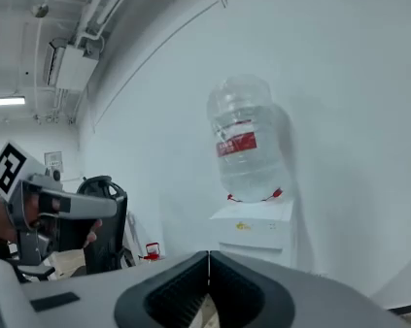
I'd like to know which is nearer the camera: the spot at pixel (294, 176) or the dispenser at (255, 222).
the dispenser at (255, 222)
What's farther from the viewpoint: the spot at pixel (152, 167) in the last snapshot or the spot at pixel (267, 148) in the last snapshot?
the spot at pixel (152, 167) in the last snapshot
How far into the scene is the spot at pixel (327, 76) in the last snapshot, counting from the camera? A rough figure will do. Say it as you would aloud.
forty-five centimetres
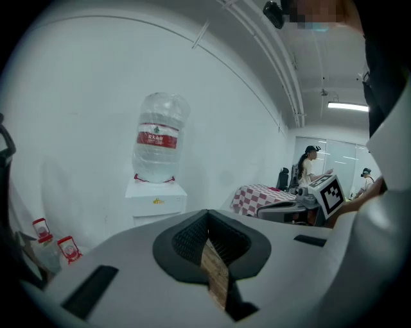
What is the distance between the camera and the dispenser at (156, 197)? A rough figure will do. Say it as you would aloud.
thirty-eight centimetres
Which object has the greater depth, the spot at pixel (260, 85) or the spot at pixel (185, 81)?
the spot at pixel (260, 85)
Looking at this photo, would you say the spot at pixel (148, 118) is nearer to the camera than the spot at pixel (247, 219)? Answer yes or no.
no
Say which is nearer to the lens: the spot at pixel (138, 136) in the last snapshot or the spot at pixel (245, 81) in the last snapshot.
the spot at pixel (138, 136) in the last snapshot
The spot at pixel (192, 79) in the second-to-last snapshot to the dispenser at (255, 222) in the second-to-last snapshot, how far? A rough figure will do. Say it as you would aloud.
eighty-seven centimetres
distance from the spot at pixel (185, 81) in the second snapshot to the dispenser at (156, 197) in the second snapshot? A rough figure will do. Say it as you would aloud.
eighty-one centimetres
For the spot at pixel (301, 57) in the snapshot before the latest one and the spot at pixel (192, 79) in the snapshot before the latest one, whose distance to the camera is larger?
the spot at pixel (192, 79) in the snapshot before the latest one
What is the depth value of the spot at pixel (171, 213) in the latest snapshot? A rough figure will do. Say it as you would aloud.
forty-four centimetres
